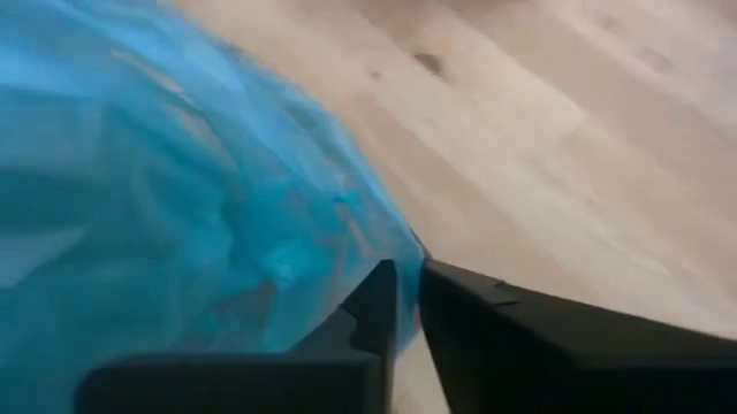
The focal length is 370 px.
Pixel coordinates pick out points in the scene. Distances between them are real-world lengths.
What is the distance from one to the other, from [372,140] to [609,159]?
164mm

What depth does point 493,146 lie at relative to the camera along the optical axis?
10.44 inches

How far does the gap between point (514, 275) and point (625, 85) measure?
0.149m

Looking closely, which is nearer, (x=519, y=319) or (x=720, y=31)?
(x=519, y=319)

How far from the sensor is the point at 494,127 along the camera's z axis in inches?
10.51

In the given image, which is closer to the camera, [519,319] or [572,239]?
[519,319]

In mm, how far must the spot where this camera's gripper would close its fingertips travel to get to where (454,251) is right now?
160

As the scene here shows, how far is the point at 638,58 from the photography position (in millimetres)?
250

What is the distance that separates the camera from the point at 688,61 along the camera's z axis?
24.2cm

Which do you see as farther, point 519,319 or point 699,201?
point 699,201

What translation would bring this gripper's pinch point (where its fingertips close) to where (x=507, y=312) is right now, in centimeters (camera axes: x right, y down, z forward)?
(1.3, -0.1, -4.5)

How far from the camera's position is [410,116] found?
0.929 ft

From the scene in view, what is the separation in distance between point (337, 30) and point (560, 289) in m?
0.260

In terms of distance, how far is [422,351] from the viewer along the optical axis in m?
0.258

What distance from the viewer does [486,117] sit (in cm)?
26.9

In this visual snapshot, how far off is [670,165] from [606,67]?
78mm

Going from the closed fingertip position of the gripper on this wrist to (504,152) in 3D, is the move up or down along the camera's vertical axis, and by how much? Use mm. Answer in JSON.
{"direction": "up", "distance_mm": 59}

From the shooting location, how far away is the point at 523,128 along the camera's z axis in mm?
262

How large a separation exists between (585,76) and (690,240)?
12.5cm

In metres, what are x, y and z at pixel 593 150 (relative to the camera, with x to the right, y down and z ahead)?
(0.150, -0.040, 0.249)

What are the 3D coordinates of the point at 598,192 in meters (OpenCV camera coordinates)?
(0.150, -0.011, 0.245)

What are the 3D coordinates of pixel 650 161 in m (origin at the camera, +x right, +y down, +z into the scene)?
(0.181, -0.031, 0.240)

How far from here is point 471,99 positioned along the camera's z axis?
0.274m

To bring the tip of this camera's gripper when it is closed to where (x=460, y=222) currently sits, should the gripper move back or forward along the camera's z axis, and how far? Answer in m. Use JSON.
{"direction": "forward", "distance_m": 0.154}

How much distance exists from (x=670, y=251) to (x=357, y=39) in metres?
0.268
